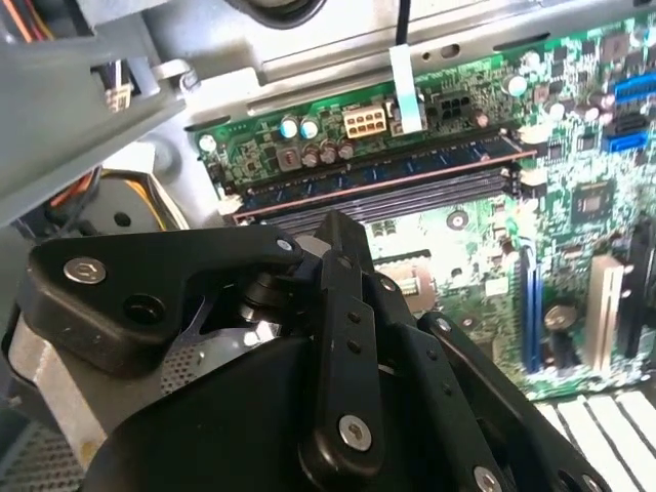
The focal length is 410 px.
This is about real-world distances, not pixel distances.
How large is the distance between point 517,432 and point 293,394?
52 mm

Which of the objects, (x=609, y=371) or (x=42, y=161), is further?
(x=609, y=371)

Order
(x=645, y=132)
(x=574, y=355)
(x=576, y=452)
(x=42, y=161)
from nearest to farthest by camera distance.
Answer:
(x=576, y=452), (x=42, y=161), (x=645, y=132), (x=574, y=355)

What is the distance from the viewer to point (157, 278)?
7.6 cm

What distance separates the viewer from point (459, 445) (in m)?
0.068

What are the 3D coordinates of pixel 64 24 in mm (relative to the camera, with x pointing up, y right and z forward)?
(94, -112, 170)

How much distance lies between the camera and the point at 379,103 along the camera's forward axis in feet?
0.629

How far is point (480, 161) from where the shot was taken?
0.172 meters

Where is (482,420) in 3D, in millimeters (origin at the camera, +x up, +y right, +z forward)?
(-42, 37, 96)

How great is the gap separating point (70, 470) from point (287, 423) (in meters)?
0.144

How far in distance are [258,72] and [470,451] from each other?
0.619ft

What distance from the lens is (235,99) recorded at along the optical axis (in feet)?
0.661

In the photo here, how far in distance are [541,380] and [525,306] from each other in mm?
78

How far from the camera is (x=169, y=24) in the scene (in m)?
0.189

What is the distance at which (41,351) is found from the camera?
0.067 metres

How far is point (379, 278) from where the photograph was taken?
127 millimetres

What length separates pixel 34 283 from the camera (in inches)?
2.48

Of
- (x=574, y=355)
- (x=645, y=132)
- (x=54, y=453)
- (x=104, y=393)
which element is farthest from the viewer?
(x=574, y=355)

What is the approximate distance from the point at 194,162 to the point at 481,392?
183 millimetres

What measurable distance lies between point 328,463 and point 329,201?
16.6cm

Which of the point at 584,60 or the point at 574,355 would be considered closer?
the point at 584,60

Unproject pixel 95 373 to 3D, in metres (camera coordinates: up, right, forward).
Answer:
(-0.021, -0.037, 0.065)

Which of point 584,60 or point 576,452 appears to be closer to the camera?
point 576,452
